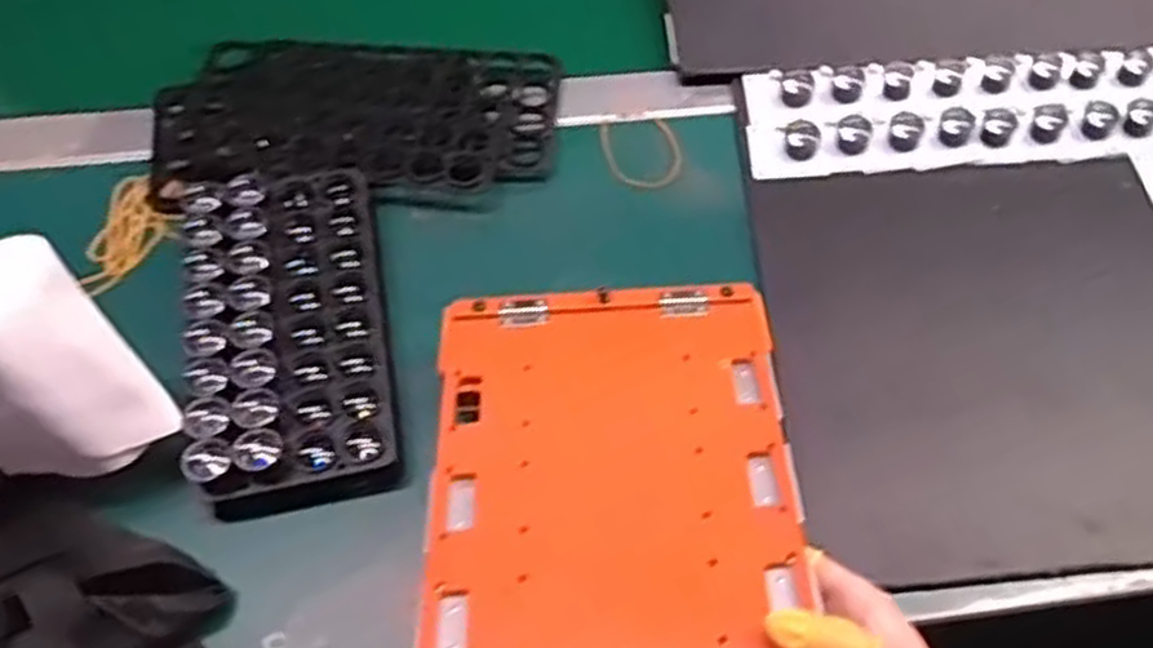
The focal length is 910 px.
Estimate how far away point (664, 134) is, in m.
0.590
